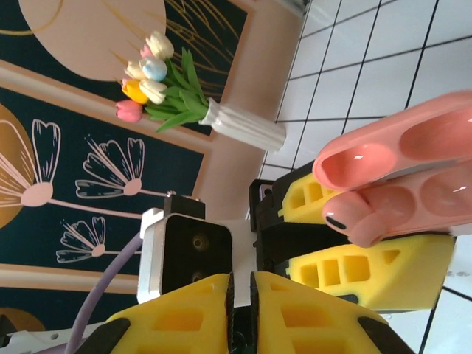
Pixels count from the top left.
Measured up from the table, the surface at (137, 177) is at 9.6 inches.
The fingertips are 12.5 inches off the table.
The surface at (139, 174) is 9.5 inches above the table.
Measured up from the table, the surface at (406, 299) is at 10.2 inches.
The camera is 14.8 inches above the table.
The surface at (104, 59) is 14.4 inches above the table.
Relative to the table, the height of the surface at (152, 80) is 11.7 inches.
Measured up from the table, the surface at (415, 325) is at 0.0 inches.
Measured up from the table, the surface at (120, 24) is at 14.1 inches.
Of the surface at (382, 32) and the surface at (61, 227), the surface at (61, 227) is higher.
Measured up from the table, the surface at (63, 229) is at 13.9 inches.
